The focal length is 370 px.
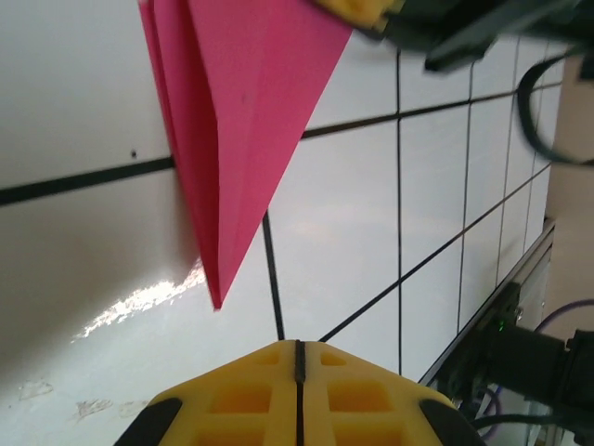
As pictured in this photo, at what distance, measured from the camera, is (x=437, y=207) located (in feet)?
0.830

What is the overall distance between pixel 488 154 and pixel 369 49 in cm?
19.0

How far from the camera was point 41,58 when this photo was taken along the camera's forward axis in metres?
0.085

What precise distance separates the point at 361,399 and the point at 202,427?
3.1 centimetres

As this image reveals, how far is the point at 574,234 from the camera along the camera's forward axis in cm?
55.1

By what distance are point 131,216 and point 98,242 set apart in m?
0.011

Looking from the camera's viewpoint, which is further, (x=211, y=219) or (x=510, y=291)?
(x=510, y=291)

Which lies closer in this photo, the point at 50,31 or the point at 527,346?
the point at 50,31

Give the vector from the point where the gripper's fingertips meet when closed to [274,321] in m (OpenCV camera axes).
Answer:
(-0.010, 0.006, 0.062)

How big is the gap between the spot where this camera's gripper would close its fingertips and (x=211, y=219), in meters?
0.054

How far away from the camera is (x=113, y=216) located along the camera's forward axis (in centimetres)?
10.3

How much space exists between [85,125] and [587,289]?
705mm

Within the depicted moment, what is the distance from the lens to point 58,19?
0.283 feet

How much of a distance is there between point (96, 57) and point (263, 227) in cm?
7.7

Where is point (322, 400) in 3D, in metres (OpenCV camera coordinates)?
(0.005, 0.031, 0.064)

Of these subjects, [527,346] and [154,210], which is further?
[527,346]

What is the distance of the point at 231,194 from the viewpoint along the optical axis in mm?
126

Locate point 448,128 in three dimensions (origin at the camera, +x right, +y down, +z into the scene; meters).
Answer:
(0.103, -0.065, 0.246)

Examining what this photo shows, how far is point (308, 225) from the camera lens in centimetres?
16.1

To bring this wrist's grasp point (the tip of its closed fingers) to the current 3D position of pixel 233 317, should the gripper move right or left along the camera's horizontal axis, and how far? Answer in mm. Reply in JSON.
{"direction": "left", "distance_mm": 25}

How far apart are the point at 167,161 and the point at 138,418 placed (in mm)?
74

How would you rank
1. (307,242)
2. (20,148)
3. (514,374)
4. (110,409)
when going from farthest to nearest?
(514,374) → (307,242) → (110,409) → (20,148)

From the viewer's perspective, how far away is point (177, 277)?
0.120 meters

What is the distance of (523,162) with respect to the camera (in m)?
0.393

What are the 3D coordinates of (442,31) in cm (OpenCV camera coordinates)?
(4.4, -5.8, 10.8)

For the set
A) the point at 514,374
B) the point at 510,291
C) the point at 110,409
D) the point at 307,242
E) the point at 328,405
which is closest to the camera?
the point at 328,405

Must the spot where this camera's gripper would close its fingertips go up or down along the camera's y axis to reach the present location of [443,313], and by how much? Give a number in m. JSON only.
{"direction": "down", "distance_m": 0.037}
